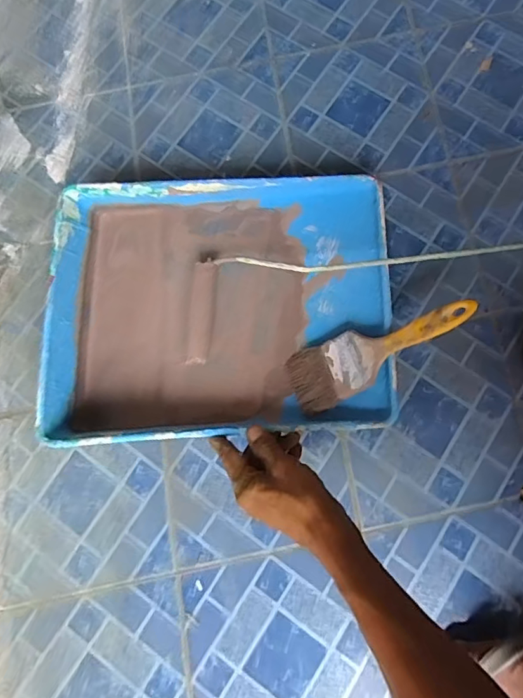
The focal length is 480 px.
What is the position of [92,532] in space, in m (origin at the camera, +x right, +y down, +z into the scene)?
(-0.171, 0.187, 0.619)

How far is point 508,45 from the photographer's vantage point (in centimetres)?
54.0

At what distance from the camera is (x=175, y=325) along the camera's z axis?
1.967 ft

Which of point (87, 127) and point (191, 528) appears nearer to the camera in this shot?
point (191, 528)

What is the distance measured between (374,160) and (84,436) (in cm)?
44.9

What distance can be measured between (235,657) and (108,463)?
243 mm

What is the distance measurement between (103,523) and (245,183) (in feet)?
1.333

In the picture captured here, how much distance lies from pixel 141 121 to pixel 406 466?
54.8cm

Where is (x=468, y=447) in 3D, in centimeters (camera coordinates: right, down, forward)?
(23.7, 10.6, 53.3)

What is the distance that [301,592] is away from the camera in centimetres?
56.6

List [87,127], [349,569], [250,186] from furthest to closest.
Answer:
[87,127], [250,186], [349,569]

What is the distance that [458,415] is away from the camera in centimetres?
53.7

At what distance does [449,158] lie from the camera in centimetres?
55.2

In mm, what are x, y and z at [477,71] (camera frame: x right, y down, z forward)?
(288, -371, 546)

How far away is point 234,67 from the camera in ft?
2.031

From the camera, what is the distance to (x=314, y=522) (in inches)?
16.48

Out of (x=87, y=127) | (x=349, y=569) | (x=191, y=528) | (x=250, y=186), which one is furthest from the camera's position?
(x=87, y=127)

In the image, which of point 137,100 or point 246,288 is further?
point 137,100

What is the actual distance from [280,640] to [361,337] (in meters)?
0.325

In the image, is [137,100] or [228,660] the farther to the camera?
[137,100]

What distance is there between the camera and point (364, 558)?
40.1 cm

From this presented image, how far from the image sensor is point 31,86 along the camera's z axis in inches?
26.66

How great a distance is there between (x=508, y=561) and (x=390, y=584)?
0.718ft
